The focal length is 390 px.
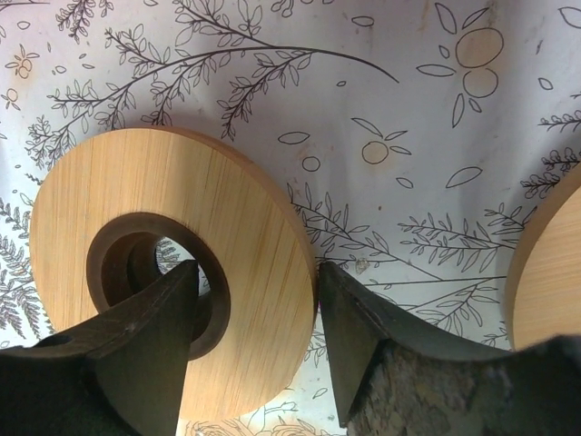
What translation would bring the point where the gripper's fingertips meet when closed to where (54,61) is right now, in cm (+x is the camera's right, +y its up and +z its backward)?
(-8.6, 8.5, -0.7)

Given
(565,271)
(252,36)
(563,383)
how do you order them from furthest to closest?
(252,36) → (565,271) → (563,383)

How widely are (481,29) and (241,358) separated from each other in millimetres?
132

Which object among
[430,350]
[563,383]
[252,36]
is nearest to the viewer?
[563,383]

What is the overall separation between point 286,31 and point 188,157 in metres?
0.054

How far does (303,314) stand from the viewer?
0.132 metres

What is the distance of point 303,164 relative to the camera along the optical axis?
0.144m

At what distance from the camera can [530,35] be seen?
118 mm

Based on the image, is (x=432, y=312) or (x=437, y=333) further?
(x=432, y=312)

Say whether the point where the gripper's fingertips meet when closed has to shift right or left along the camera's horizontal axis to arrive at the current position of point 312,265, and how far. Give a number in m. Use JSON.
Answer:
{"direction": "right", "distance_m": 0.020}

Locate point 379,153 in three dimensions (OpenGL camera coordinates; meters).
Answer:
(0.030, 0.022, -0.137)

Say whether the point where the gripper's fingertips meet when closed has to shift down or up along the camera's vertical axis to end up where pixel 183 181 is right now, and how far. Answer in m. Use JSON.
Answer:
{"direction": "up", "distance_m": 0.032}

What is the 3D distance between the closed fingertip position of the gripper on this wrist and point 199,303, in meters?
0.027

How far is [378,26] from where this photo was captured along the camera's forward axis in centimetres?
12.6

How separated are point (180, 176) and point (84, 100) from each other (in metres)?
0.069

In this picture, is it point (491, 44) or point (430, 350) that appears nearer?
point (430, 350)

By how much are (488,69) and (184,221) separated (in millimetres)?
106

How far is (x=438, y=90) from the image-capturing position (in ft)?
0.417

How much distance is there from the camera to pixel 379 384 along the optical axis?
0.240 feet

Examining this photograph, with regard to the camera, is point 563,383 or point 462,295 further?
point 462,295

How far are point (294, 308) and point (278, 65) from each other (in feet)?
0.273

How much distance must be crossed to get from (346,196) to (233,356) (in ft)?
0.234

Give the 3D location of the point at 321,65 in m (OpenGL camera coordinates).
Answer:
(0.010, 0.051, -0.133)

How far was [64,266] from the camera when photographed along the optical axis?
15.0 centimetres

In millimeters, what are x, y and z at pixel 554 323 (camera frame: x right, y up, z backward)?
(73, -30, -114)

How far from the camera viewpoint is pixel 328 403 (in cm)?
17.1

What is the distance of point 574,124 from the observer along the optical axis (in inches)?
4.80
